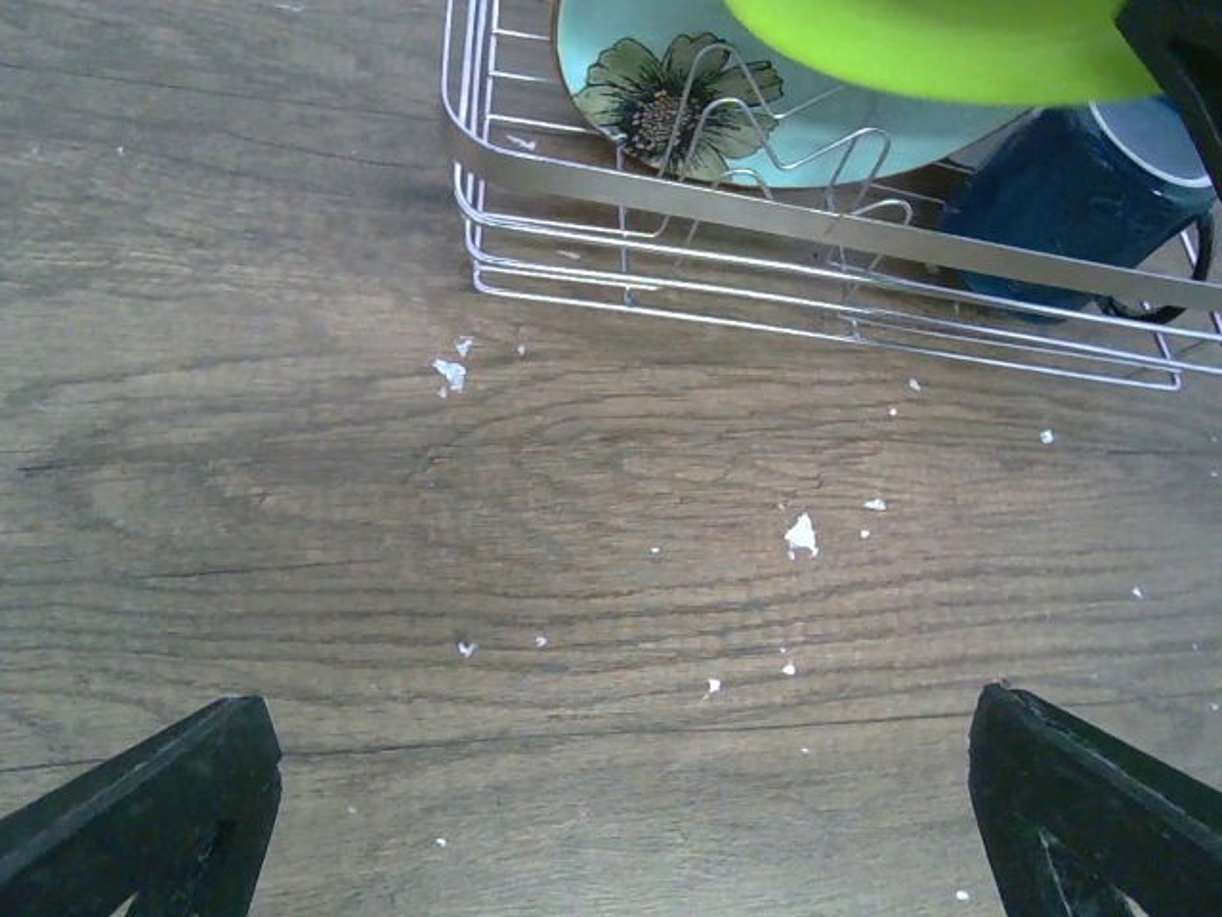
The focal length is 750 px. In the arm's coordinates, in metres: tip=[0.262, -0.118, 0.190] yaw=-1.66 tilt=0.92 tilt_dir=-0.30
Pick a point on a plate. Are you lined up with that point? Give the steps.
Plate: at (631, 56)
Spot straight below the gripper: (489, 797)
Error right in the picture ≈ 0.032 m
Error up in the picture ≈ 0.274 m
Picture right, in the arm's axes = (cos(yaw), sin(yaw)) = (cos(-1.66), sin(-1.66)) = (-0.089, -0.996)
Picture up, in the arm's axes = (-sin(yaw), cos(yaw)) = (0.996, -0.089)
Move = error right × picture right + error up × picture up = 0.032 × (-0.089, -0.996) + 0.274 × (0.996, -0.089) = (0.270, -0.056) m
New position = tip + move = (0.262, -0.118) + (0.270, -0.056) = (0.532, -0.174) m
Length of the move = √(0.270² + (-0.056)²) = 0.276 m
Lined up (within 0.02 m)? 0.276 ≥ 0.02, so no
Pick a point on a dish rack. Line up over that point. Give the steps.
Dish rack: at (558, 234)
Spot straight below the gripper: (489, 797)
Error right in the picture ≈ 0.012 m
Error up in the picture ≈ 0.220 m
Picture right, in the arm's axes = (cos(yaw), sin(yaw)) = (cos(-1.66), sin(-1.66)) = (-0.089, -0.996)
Picture up, in the arm's axes = (-sin(yaw), cos(yaw)) = (0.996, -0.089)
Move = error right × picture right + error up × picture up = 0.012 × (-0.089, -0.996) + 0.220 × (0.996, -0.089) = (0.218, -0.032) m
New position = tip + move = (0.262, -0.118) + (0.218, -0.032) = (0.480, -0.150) m
Length of the move = √(0.218² + (-0.032)²) = 0.220 m
Lined up already (within 0.02 m)? 0.220 ≥ 0.02, so no
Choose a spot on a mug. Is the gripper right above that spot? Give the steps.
Mug: at (1096, 182)
Spot straight below the gripper: (489, 797)
Error right in the picture ≈ 0.225 m
Error up in the picture ≈ 0.229 m
Picture right, in the arm's axes = (cos(yaw), sin(yaw)) = (cos(-1.66), sin(-1.66)) = (-0.089, -0.996)
Picture up, in the arm's axes = (-sin(yaw), cos(yaw)) = (0.996, -0.089)
Move = error right × picture right + error up × picture up = 0.225 × (-0.089, -0.996) + 0.229 × (0.996, -0.089) = (0.208, -0.244) m
New position = tip + move = (0.262, -0.118) + (0.208, -0.244) = (0.470, -0.362) m
Length of the move = √(0.208² + (-0.244)²) = 0.321 m
Lined up (within 0.02 m)? 0.321 ≥ 0.02, so no
